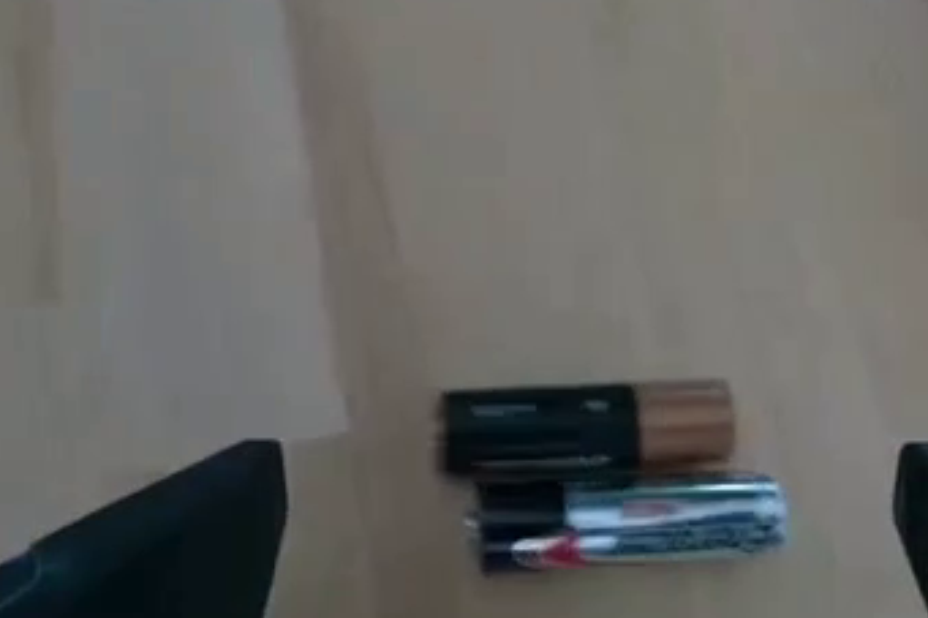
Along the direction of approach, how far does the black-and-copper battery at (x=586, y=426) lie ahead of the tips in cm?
approx. 3.2 centimeters
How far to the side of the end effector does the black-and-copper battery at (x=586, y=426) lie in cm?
right 0.3 centimeters
